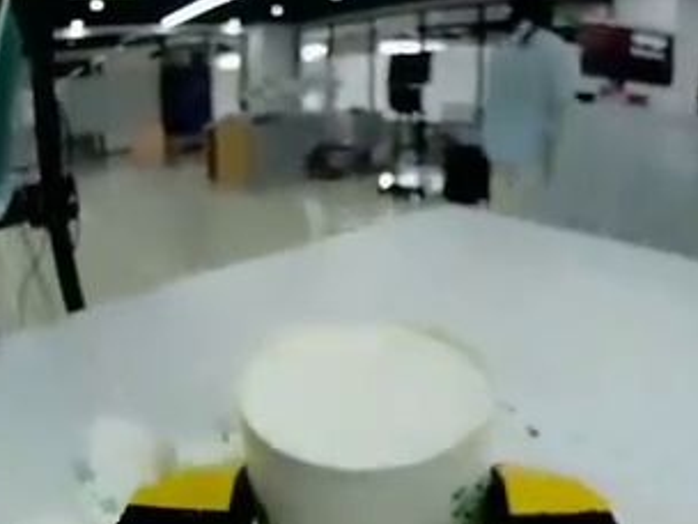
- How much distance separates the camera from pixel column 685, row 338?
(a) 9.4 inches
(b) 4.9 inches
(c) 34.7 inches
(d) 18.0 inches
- (d) 18.0 inches
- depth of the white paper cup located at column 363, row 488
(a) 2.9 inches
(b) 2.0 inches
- (a) 2.9 inches
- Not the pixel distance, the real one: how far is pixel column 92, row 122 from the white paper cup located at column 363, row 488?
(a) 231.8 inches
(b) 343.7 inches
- (a) 231.8 inches
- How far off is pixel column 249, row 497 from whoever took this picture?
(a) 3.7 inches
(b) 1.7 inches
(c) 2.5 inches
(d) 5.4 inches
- (a) 3.7 inches
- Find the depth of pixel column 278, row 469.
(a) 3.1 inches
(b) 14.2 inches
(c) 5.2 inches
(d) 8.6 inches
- (a) 3.1 inches
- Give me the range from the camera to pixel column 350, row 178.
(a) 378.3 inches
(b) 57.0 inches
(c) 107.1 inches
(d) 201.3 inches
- (d) 201.3 inches
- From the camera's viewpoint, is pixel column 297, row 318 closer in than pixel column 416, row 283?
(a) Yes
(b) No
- (a) Yes
